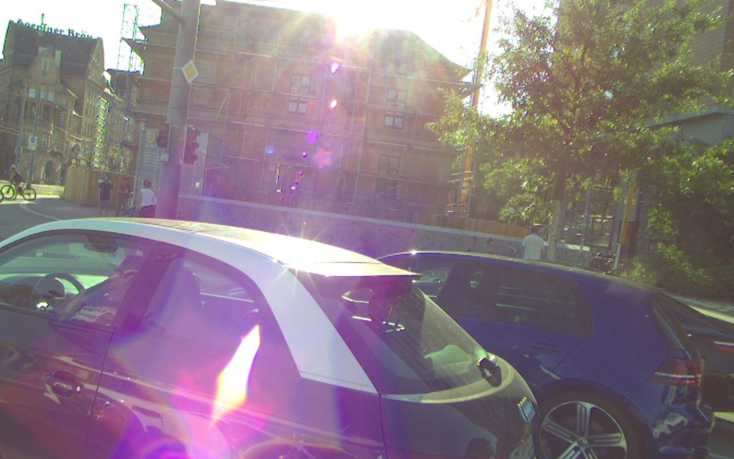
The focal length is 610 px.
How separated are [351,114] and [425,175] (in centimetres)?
595

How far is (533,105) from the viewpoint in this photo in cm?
977

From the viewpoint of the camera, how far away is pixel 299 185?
142ft

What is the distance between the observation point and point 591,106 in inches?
359

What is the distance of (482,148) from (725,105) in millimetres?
3466

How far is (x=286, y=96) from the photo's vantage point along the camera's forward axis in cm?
3603

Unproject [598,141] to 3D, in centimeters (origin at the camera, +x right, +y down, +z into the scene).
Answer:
(359, -134, 1015)

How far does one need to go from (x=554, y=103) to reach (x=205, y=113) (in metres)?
30.9

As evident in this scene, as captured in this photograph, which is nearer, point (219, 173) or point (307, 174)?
point (219, 173)

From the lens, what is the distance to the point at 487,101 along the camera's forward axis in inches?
400

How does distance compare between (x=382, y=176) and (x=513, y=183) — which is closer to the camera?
(x=382, y=176)

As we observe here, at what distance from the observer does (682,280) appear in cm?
2451

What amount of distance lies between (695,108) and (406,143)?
28597 millimetres

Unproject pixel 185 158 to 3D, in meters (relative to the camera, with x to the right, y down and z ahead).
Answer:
(-4.08, -1.54, 13.22)

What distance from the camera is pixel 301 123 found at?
121 feet

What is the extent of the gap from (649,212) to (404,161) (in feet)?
50.0

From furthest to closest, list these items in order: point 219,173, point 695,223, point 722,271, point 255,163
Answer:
1. point 255,163
2. point 219,173
3. point 695,223
4. point 722,271

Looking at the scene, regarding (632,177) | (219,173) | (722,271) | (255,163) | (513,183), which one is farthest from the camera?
(513,183)

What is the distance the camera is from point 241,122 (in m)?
35.5

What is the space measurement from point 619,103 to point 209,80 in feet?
105

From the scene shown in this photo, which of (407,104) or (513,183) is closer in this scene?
(407,104)

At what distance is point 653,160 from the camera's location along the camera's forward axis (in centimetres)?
901

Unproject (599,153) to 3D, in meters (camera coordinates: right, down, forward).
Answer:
(3.27, -1.05, 9.20)
